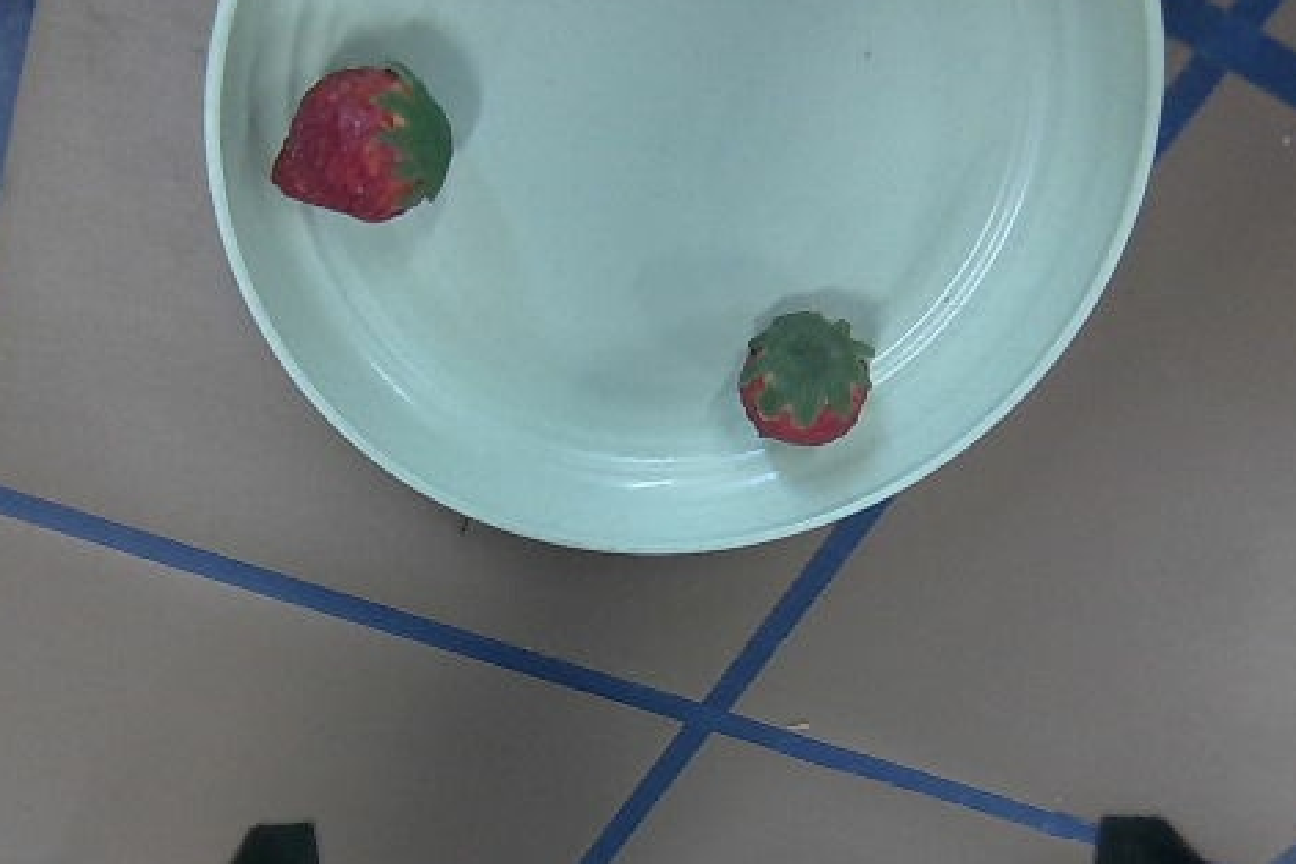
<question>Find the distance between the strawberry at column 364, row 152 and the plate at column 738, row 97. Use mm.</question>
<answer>about 82 mm</answer>
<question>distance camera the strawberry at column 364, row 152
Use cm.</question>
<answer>about 25.4 cm</answer>
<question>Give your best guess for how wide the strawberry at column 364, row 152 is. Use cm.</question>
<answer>about 3.1 cm</answer>
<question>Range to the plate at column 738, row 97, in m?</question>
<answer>about 0.277 m</answer>
